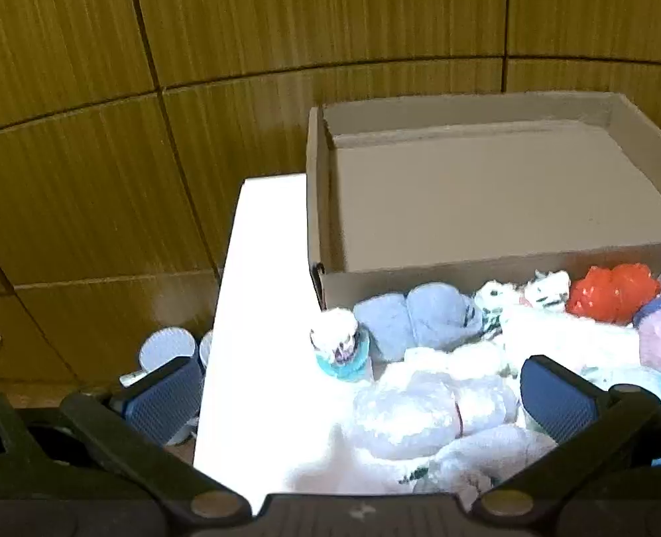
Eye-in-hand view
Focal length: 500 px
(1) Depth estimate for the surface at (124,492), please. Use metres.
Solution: 0.062 m.
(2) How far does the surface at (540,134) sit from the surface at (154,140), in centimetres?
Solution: 42.8 cm.
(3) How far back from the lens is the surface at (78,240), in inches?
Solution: 24.4 in.
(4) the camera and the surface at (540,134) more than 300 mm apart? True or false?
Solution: True.
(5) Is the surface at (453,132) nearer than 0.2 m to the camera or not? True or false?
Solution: False.
